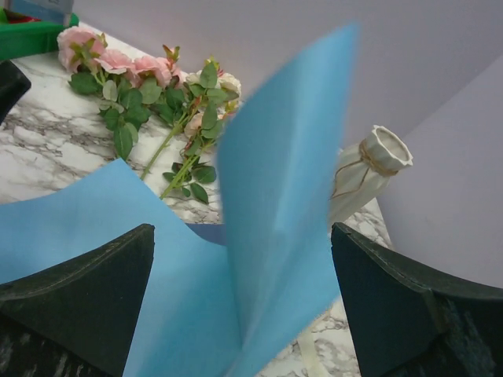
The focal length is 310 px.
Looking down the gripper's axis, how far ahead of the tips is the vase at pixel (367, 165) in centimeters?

approx. 20.3 cm

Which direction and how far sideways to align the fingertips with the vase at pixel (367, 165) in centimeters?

right 15.7 cm

